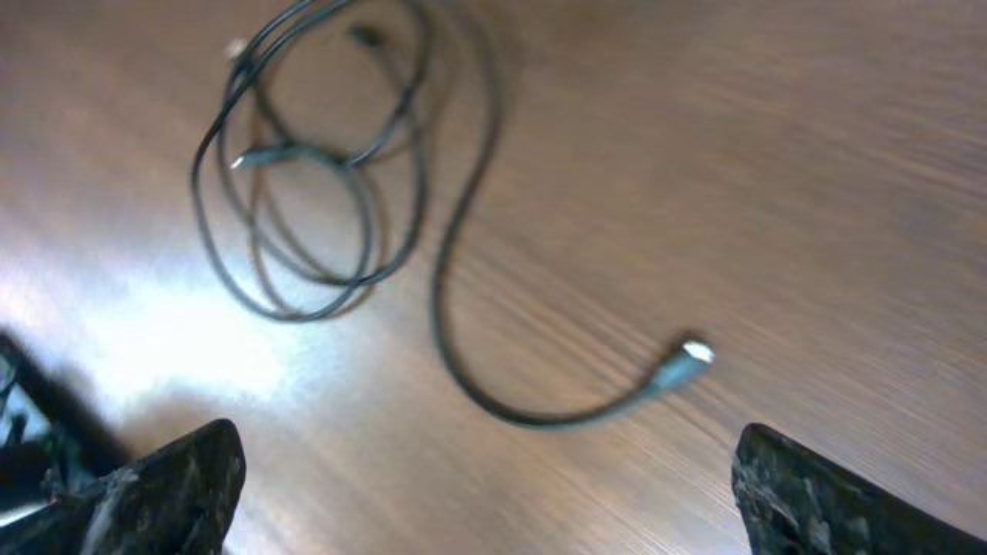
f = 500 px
Depth-wise, along the approach, the small plug seen at x=694, y=355 lies in front of the fingers by 170 millimeters.
Measured sideways from the fingers, the position of the small plug seen at x=694, y=355 is 116 millimeters right.
